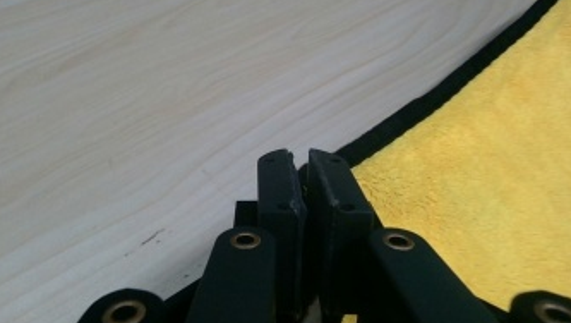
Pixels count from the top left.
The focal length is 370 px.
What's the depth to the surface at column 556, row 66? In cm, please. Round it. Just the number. 29
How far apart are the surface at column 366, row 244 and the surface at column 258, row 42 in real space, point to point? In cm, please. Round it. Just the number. 23
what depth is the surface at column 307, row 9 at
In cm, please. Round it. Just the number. 31
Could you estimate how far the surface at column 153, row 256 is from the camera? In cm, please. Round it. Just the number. 17
